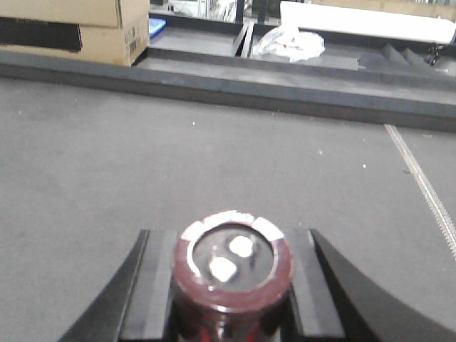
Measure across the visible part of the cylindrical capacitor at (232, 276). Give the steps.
Physical span ≈ 2.8 cm
Opposite edges: (173, 276), (292, 276)
Span in the image = 292 − 173 = 119 px
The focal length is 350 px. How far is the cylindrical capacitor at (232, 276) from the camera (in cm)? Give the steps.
Depth = focal length × physical span ÷ span in the image = 350 × 2.8 ÷ 119 = 8.2 cm
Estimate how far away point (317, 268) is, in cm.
9.1
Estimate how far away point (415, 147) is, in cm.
82.6
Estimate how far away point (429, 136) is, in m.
0.87
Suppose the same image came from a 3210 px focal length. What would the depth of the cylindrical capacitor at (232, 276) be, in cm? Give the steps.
Depth = focal length × physical span ÷ span in the image = 3210 × 2.8 ÷ 119 = 75.5 cm
